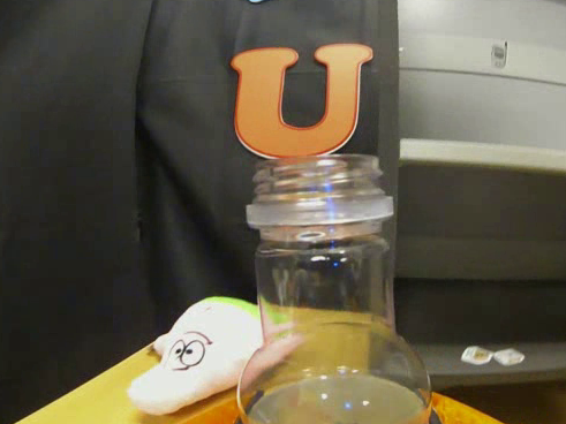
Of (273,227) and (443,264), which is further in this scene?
(443,264)

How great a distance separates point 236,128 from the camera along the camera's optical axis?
2.441 feet

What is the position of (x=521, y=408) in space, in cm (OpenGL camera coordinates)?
(27.5, -26.9, -31.2)

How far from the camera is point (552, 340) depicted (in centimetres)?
26.2

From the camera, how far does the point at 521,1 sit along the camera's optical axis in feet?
1.386

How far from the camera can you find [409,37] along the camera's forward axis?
0.481 m

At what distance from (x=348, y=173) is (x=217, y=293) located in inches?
29.53

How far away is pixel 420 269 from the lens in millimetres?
488

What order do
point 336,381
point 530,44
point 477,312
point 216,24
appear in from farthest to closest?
point 216,24 > point 530,44 > point 477,312 > point 336,381

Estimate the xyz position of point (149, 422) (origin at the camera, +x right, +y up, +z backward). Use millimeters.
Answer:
(-167, -265, -339)

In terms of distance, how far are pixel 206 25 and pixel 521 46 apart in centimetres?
67.9

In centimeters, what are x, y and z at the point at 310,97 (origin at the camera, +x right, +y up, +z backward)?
(4.8, 25.8, -69.8)

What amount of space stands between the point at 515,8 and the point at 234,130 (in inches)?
23.51

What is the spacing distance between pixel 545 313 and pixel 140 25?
1012 mm

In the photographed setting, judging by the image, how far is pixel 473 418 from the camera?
0.096 meters

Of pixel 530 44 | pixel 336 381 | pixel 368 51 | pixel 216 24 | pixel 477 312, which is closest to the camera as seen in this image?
pixel 336 381

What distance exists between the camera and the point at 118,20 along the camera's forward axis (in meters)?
0.690

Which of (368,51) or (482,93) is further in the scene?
(368,51)

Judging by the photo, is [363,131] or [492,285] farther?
[363,131]

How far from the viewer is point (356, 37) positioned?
0.677 metres

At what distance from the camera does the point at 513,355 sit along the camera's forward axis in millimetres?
250

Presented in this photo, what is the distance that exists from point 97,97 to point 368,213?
2.612ft

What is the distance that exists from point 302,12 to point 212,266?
668mm
